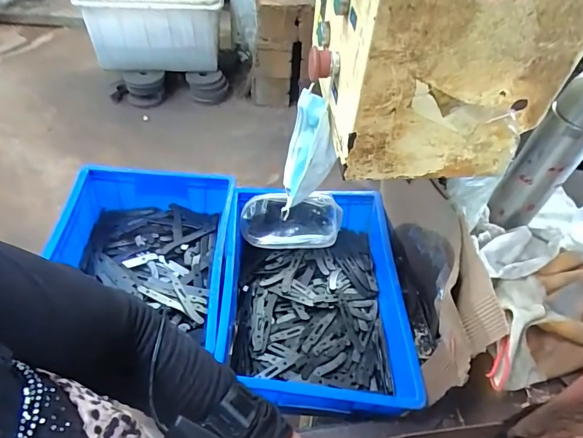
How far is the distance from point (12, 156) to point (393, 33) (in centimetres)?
223.3

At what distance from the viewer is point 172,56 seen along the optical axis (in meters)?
2.006

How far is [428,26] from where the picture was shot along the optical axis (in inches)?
13.34

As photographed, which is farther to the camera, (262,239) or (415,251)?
(262,239)

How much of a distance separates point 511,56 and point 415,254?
40.0 centimetres

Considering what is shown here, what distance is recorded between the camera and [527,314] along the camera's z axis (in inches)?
18.28

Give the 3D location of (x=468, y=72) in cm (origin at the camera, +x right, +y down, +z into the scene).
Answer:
(16.1, -13.3, 37.3)

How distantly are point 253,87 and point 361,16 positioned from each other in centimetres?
189.0

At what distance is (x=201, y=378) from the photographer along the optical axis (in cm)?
38.5

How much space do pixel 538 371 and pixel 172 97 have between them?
209.9cm

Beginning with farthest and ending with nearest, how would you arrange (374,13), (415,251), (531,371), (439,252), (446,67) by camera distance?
(415,251) → (439,252) → (531,371) → (446,67) → (374,13)

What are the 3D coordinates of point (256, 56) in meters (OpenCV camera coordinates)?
(-0.183, -0.837, 2.117)

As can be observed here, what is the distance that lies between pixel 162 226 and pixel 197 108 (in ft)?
4.794

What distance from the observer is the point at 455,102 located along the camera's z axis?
396 mm

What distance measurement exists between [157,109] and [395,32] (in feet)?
6.710

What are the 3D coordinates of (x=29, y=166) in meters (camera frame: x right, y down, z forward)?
(-1.252, -0.251, 1.952)

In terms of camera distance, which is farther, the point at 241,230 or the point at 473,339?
the point at 241,230

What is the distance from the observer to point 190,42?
76.10 inches

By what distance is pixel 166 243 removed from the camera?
0.833 m

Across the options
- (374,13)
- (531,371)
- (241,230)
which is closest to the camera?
(374,13)

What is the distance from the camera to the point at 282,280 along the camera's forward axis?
2.565 ft

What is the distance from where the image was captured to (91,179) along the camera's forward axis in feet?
2.714
